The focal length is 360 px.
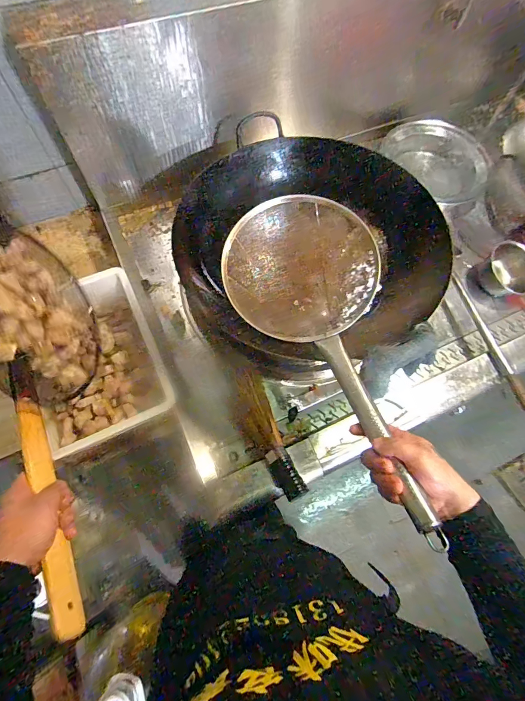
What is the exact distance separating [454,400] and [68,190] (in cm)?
109.9

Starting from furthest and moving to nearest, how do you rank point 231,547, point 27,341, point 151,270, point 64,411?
point 151,270, point 64,411, point 231,547, point 27,341

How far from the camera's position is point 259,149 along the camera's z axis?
2.649 feet

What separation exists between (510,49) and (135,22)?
0.847 meters

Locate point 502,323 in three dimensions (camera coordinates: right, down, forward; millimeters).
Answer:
(627, -69, 930)

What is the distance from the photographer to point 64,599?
37.7 cm

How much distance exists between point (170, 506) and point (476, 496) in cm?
49.2

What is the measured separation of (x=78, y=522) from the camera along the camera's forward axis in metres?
0.571

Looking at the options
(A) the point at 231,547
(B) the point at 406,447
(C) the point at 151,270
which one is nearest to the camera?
(B) the point at 406,447

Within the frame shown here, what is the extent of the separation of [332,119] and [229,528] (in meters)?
1.243

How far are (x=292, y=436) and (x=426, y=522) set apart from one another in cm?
39.4

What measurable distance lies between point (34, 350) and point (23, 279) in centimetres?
11.8

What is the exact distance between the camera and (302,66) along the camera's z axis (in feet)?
3.603

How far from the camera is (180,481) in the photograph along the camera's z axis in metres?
0.683

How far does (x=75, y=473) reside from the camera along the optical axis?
0.613 meters

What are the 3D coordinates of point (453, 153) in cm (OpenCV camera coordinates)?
(55.1, -56.9, 103.0)

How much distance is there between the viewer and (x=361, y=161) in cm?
77.7

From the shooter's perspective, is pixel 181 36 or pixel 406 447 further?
pixel 181 36

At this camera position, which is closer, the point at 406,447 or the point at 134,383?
the point at 406,447

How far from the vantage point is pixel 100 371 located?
0.774 m

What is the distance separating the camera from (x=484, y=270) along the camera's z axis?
91.5 cm

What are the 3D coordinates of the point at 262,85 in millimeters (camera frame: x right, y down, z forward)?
(1, -865, 1164)

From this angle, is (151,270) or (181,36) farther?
(151,270)
